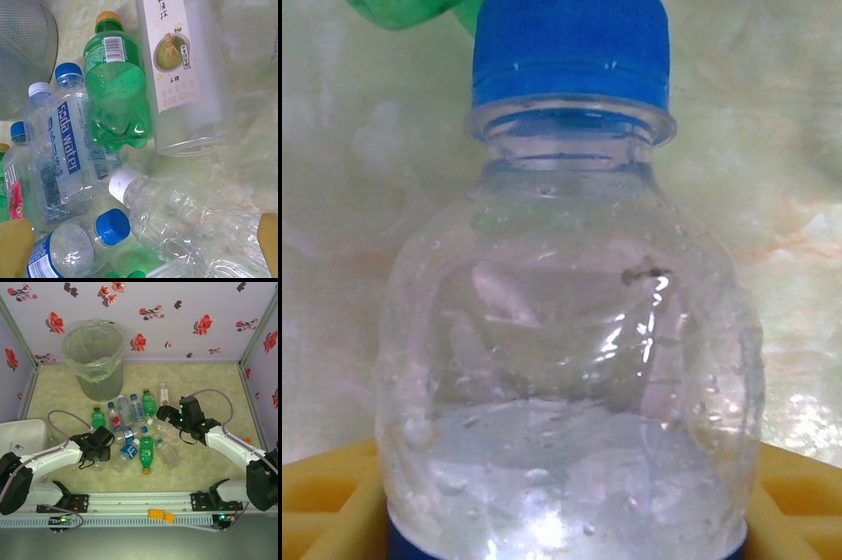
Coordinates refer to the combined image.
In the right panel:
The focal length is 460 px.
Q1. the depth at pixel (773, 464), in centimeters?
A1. approximately 7.5 cm

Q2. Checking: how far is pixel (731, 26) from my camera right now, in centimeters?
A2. approximately 9.8 cm

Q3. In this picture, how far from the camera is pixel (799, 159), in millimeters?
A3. approximately 102 mm

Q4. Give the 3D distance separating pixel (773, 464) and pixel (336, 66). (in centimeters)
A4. approximately 11.5 cm

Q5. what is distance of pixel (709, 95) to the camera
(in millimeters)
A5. approximately 100 mm

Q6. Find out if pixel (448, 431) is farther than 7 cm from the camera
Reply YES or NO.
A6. NO

